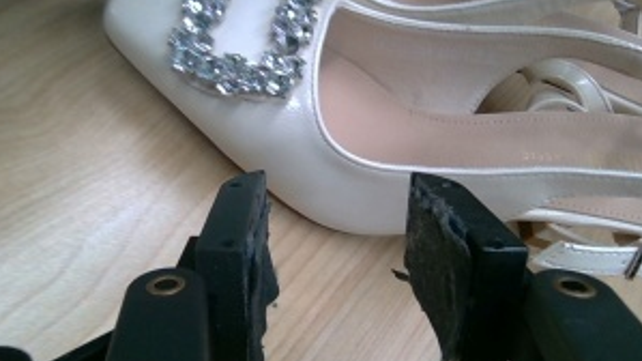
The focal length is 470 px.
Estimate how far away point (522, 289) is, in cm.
7.4
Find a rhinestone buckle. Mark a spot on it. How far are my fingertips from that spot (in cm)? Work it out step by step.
Where the fingertips would meet: at (333, 212), depth ≈ 11.2 cm
Rhinestone buckle: at (226, 74), depth ≈ 13.9 cm
Forward = object depth - fingertip depth = 13.9 - 11.2 = 2.7 cm
Right of the fingertips ≈ -3.0 cm
Down from the fingertips ≈ -4.1 cm
Total distance = √(forward² + right² + down²) = √(2.7² + (-3.0)² + (-4.1)²) = 5.8 cm
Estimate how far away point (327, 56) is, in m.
0.190
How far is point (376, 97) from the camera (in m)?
0.194
